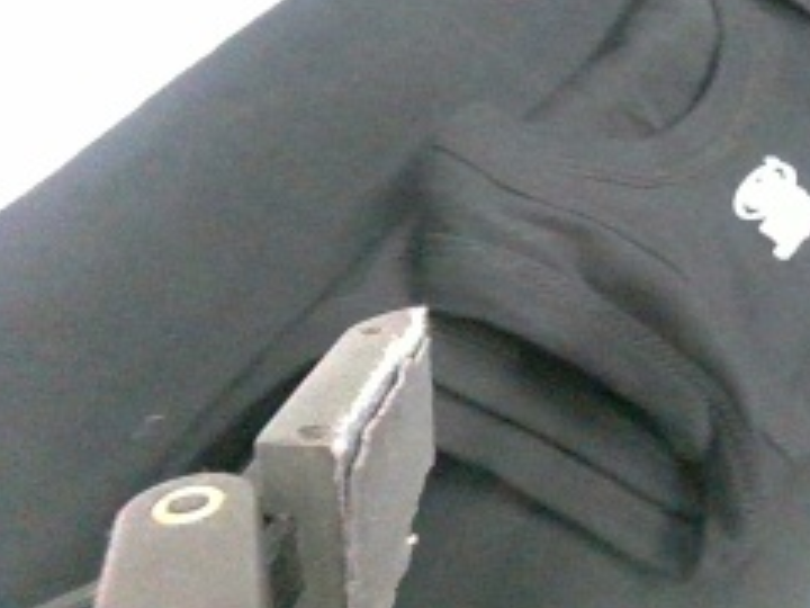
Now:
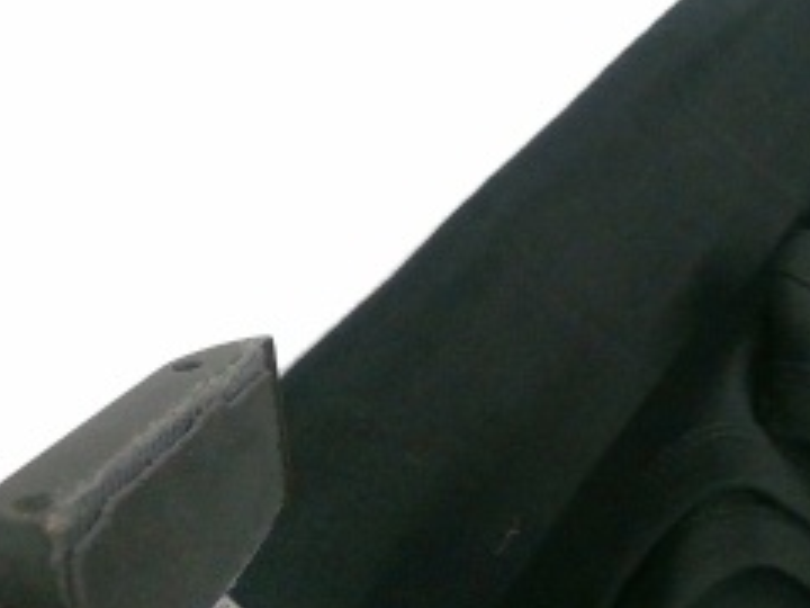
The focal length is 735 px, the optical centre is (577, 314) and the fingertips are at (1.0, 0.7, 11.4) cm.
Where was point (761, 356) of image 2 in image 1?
[417, 233]
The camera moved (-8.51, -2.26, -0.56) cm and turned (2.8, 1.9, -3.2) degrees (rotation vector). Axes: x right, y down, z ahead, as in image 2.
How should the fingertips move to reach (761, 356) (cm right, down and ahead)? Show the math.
Match in image 1: (417, 233)
Lens distortion: small
With the camera's turn undone = (417, 233) rotated by (-2.8, -1.9, 3.2) degrees = (396, 259)
Disparity in x = 396 - 761 = -365 px
Pixels from centre = 396 - 577 = -181 px
Depth = (focal length * move right - pixels from centre * move ahead) / disparity = (735 * (-8.51) - (-181) * (-0.56)) / (-365) = (-6254.85 - 101.36) / (-365) = -6356.21 / (-365) = 17.4 cm
Right of the camera = (x - centre x) * depth / focal length = (761 - 577) * 17.4 / 735 = 4.4 cm
Down from the camera = (y - centre y) * depth / focal length = (356 - 314) * 17.4 / 735 = 1.0 cm
From the fingertips = (right, down, depth) - fingertips = (4.4, 1.0, 17.4) - (1.0, 0.7, 11.4) = (3.4, 0.3, 6.0) cm
If I closed now, would that point be between the fingertips? no
